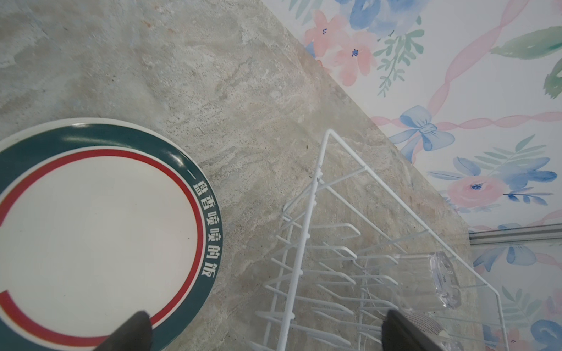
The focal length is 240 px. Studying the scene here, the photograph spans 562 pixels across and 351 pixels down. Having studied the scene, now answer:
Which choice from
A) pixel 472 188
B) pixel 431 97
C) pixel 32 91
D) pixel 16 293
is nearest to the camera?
pixel 16 293

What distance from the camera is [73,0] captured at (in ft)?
0.724

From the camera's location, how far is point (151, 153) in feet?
0.706

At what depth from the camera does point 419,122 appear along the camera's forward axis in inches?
21.37

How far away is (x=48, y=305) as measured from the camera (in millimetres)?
150

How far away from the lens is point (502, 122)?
50.6 centimetres

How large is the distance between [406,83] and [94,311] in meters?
0.557

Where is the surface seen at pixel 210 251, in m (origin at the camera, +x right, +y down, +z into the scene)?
(-0.068, 0.069, 0.222)

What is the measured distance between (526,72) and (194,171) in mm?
553

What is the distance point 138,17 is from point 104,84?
0.091 m

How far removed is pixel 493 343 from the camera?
0.637 m

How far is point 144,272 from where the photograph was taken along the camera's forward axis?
7.40 inches

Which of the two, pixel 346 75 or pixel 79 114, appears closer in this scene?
pixel 79 114

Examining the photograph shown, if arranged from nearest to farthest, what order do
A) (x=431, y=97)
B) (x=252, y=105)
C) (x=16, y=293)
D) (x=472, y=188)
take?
(x=16, y=293), (x=252, y=105), (x=431, y=97), (x=472, y=188)

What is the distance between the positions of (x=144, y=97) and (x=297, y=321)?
0.290 metres

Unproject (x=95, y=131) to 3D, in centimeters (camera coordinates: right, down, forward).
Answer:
(-15.3, -3.4, 18.9)

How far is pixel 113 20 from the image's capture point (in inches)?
9.46

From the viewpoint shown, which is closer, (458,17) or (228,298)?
(228,298)

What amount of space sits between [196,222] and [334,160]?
0.883ft

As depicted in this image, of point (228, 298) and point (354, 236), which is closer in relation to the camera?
point (228, 298)

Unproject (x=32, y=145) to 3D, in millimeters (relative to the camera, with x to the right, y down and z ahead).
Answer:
(-179, -20, 162)

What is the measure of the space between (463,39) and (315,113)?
25.4cm

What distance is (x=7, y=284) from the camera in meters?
0.140
